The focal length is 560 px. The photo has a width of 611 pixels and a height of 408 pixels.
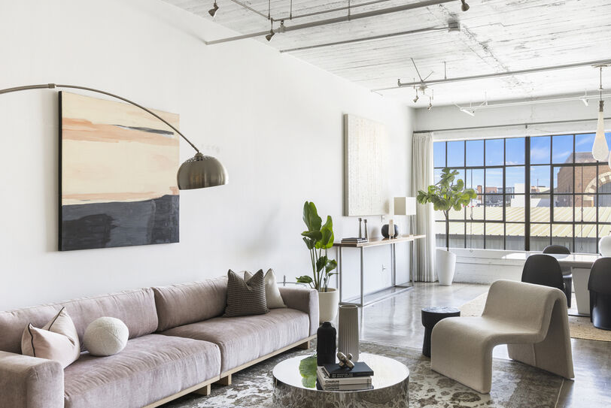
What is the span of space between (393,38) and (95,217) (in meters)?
3.57

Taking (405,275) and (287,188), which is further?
(405,275)

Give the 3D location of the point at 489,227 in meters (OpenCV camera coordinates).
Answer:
(3.43, 0.43, 10.25)

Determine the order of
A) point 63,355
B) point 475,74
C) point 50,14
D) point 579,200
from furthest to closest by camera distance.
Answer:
point 579,200 > point 475,74 > point 50,14 > point 63,355

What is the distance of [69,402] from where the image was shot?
3043mm

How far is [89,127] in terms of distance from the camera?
14.2 ft

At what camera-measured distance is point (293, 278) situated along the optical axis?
671 cm

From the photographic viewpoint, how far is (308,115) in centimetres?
716

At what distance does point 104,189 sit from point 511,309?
3.40m

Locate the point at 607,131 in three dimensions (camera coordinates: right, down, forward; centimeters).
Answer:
(486, -117, 878)

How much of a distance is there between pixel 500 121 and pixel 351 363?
738 centimetres

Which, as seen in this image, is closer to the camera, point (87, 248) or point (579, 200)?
point (87, 248)

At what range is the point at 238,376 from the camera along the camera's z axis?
451 centimetres

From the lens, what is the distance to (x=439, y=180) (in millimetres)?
9866

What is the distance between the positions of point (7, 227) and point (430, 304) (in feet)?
17.9

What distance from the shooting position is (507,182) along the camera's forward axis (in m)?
9.96

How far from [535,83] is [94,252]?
21.8 ft

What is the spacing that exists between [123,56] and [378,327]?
378 centimetres

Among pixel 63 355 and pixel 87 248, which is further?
pixel 87 248

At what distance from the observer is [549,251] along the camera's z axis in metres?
7.34

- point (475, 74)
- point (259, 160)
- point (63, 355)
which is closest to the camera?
point (63, 355)

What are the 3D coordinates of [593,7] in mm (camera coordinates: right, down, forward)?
(2581, -1762, 4927)

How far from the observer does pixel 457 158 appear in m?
10.7
